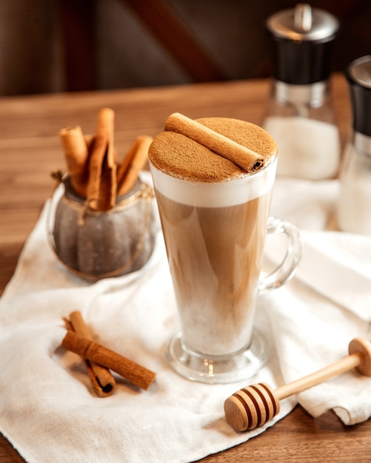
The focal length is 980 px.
ok so the glass sugar dispenser located at (303, 92) and the tall glass latte mug located at (218, 248), which one is further away from the camera in this shot

Out of the glass sugar dispenser located at (303, 92) and the tall glass latte mug located at (218, 248), the one further from the camera is the glass sugar dispenser.

What's the minimum gripper opening that fits around the tall glass latte mug located at (218, 248)? Use m. No need to be exact.

A grasp on the tall glass latte mug located at (218, 248) requires a jaw opening of about 0.08 m.

How long is it, the glass sugar dispenser located at (303, 92)? Use m. No need to be exact.

The actual length of the glass sugar dispenser located at (303, 92) is close to 0.14 m.

Looking at this photo, what's the depth of the glass jar of cinnamon sticks located at (102, 205)? Use m. No need to be exact.

The distance between the lens and the glass jar of cinnamon sticks located at (102, 205) is 0.69 m.

